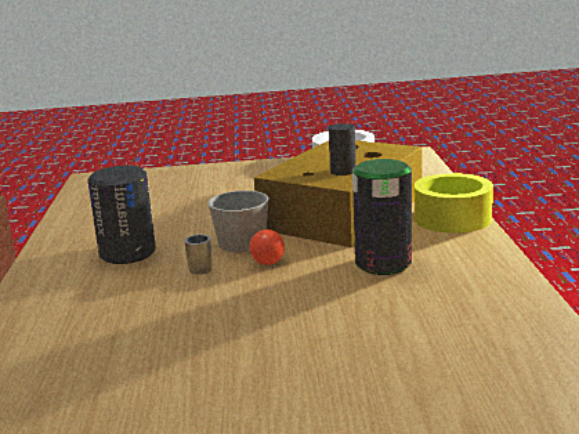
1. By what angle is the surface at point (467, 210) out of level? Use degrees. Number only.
90
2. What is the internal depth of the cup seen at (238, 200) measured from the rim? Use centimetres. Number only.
5
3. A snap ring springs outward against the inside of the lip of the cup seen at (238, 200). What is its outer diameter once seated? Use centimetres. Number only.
7
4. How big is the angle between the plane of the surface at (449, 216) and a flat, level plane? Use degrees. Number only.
90
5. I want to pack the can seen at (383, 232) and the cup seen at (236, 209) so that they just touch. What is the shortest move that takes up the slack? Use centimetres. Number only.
12
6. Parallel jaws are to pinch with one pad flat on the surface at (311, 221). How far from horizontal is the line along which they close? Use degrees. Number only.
0
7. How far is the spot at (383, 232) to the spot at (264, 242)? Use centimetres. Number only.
14
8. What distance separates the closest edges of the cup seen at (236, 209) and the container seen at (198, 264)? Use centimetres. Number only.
4
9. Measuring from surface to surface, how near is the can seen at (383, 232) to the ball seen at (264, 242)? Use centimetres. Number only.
8
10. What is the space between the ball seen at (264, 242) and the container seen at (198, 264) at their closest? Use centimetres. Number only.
5
